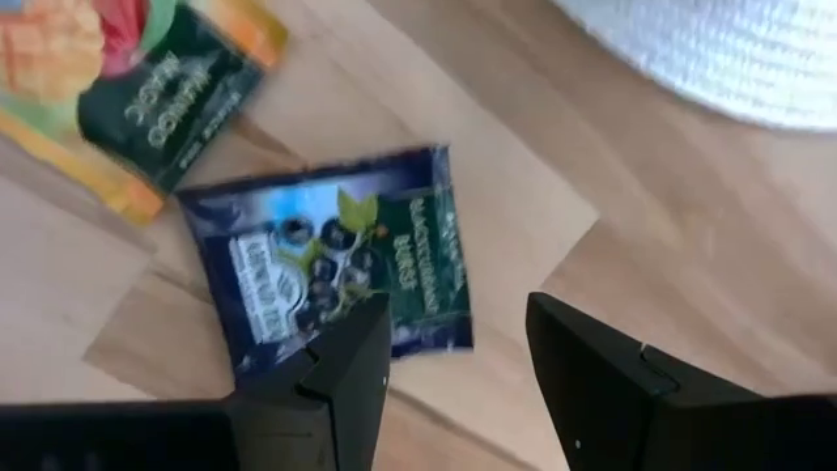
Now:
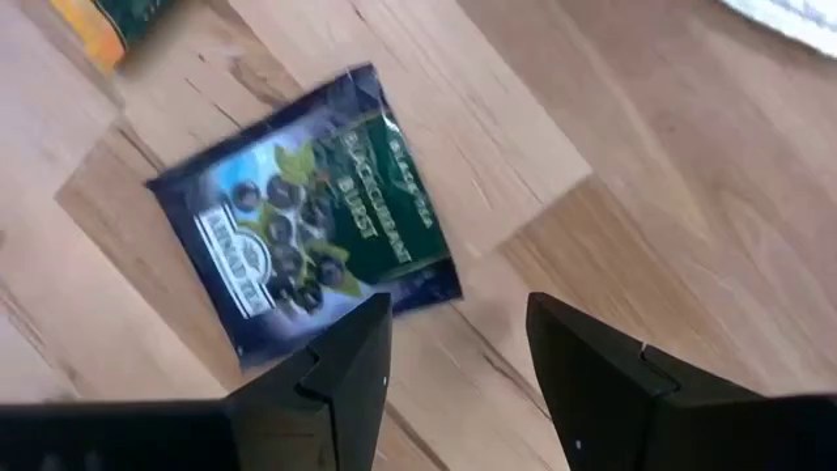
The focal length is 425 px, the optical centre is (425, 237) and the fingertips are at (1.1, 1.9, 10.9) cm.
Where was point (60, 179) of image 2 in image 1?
[87, 340]
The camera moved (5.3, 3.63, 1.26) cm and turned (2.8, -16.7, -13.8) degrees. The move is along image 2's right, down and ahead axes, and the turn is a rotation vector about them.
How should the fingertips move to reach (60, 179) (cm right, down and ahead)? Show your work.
Same point in image 1: (87, 340)
Lens distortion: small
Without the rotation = (87, 340) rotated by (-2.8, 16.7, 13.8) degrees = (239, 286)
Shift in x = 239 − 60 = 179 px
Pixels from centre = 239 − 425 = -186 px
Depth = (focal length × move right − pixels from centre × move ahead) / shift = (425 × 5.3 − (-186) × 1.26) / 179 = (2252.5 − (-234.36)) / 179 = 2486.86 / 179 = 13.9 cm
Right of the camera ≈ -12.1 cm
Down from the camera ≈ -1.9 cm
From the fingertips = (right, down, depth) − fingertips = (-12.1, -1.9, 13.9) − (1.1, 1.9, 10.9) = (-13.2, -3.8, 3.0) cm
If I closed now, would that point be between the fingertips? no
